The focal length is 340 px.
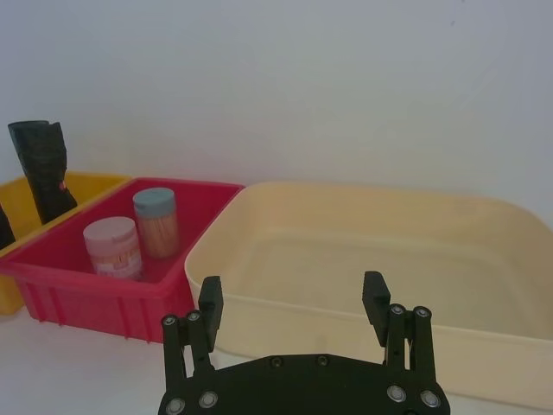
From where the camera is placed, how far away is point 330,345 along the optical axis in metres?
0.252

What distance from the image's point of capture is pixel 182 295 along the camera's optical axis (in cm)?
32.1

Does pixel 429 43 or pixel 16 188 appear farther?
pixel 16 188

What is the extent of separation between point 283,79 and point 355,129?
120 millimetres

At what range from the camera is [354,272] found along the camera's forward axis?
15.81 inches

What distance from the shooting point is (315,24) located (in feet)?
1.389

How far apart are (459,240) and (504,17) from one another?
25.6 cm

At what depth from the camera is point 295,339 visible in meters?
0.257

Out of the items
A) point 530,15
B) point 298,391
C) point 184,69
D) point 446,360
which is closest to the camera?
point 298,391

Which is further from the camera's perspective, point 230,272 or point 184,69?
point 184,69

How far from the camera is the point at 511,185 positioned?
1.417ft

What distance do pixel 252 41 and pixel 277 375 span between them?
1.464 ft

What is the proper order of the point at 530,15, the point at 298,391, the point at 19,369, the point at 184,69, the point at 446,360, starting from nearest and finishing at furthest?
the point at 298,391, the point at 446,360, the point at 19,369, the point at 530,15, the point at 184,69

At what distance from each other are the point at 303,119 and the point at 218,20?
0.578ft

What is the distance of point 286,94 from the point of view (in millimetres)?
474

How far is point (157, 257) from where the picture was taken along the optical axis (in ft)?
1.428

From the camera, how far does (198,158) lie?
56.0 centimetres

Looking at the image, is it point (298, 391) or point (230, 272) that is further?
point (230, 272)

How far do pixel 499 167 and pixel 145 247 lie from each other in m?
0.464

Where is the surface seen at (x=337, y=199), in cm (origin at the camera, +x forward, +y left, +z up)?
(46.4, -8.1, 1.1)

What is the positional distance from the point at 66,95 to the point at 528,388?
0.700 metres

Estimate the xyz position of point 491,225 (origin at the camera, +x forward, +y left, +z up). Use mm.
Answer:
(418, -265, -22)

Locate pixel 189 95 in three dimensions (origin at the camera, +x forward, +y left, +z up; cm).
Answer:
(51.7, 13.5, 17.1)
